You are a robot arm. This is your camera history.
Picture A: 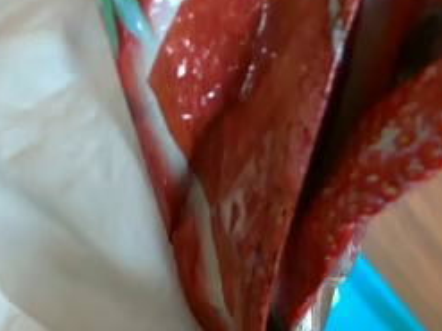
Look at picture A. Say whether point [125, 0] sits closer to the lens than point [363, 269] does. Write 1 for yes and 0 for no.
1
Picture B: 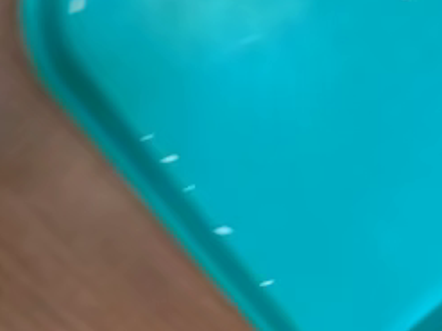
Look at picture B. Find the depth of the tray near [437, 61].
Roughly 10.9 inches.
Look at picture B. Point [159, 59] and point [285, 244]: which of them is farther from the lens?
Point [285, 244] is the farther one.
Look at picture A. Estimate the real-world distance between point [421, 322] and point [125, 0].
Close to 12.1 inches.
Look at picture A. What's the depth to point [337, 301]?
Roughly 13.6 inches from the viewpoint.
